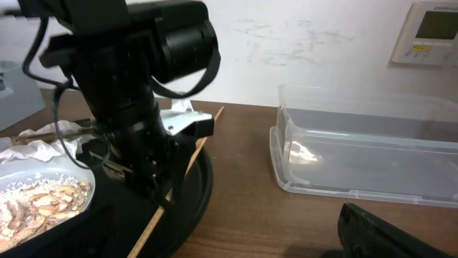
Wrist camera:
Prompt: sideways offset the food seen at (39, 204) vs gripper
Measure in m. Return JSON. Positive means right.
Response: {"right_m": -0.237}

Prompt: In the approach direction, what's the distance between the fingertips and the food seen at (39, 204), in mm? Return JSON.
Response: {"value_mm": 149}

